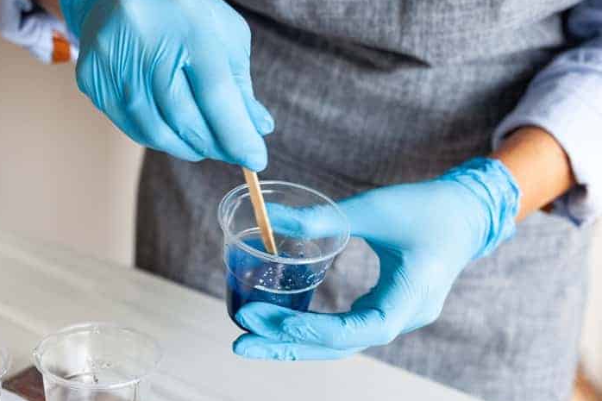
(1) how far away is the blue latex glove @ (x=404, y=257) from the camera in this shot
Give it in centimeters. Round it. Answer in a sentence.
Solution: The blue latex glove @ (x=404, y=257) has a depth from the camera of 81 centimeters.
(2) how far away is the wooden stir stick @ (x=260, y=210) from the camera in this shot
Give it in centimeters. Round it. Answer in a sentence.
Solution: The wooden stir stick @ (x=260, y=210) has a depth from the camera of 78 centimeters.
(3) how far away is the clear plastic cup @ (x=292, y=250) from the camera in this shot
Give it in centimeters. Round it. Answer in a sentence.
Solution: The clear plastic cup @ (x=292, y=250) has a depth from the camera of 81 centimeters.
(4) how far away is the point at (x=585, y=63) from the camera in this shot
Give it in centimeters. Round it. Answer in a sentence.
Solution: The point at (x=585, y=63) has a depth from the camera of 92 centimeters.
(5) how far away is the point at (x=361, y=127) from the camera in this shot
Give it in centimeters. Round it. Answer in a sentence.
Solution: The point at (x=361, y=127) has a depth from the camera of 98 centimeters.
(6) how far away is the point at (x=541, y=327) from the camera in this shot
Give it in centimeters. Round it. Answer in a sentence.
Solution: The point at (x=541, y=327) has a depth from the camera of 100 centimeters.
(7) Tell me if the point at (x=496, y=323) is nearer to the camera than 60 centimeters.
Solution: no
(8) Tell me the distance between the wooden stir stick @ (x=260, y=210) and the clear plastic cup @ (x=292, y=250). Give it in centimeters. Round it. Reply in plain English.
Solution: Straight-line distance, the wooden stir stick @ (x=260, y=210) to the clear plastic cup @ (x=292, y=250): 4 centimeters.
